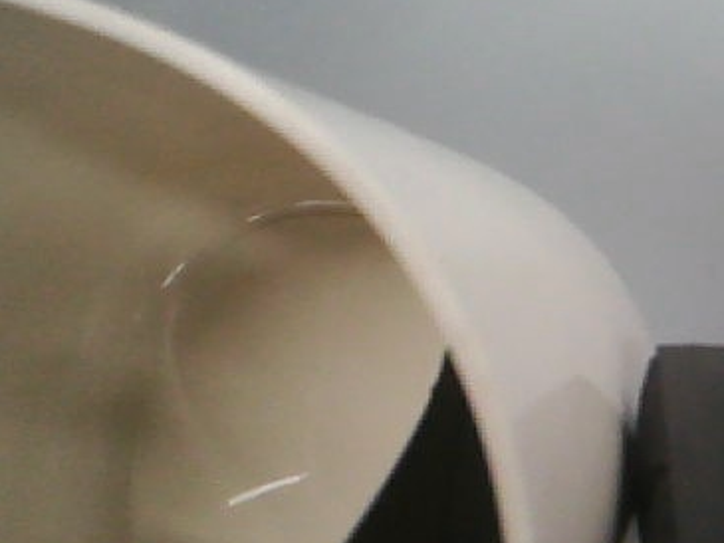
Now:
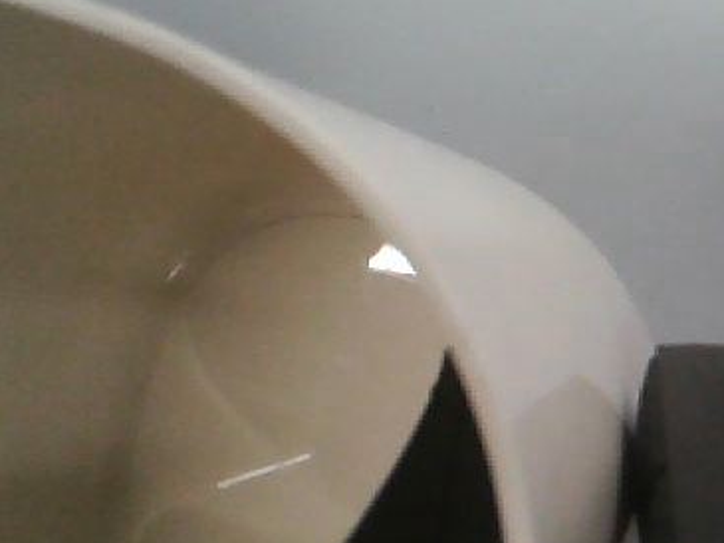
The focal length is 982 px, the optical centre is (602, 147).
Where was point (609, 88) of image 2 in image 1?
out of view
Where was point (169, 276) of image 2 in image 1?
moved
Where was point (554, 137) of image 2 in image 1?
[642, 3]
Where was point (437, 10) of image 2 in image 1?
out of view
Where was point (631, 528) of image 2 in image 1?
on the gripper
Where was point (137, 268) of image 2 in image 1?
moved
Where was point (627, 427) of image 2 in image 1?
on the gripper
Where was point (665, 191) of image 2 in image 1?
out of view
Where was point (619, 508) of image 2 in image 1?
on the gripper
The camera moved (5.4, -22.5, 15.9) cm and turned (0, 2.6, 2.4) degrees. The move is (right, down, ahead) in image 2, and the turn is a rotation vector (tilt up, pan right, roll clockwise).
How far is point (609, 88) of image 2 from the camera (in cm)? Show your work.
In image 1: out of view, so can't triangulate
Depth: about 151.6 cm
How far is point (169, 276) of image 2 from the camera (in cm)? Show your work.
In image 1: it moved, so can't triangulate
Depth: about 16.4 cm
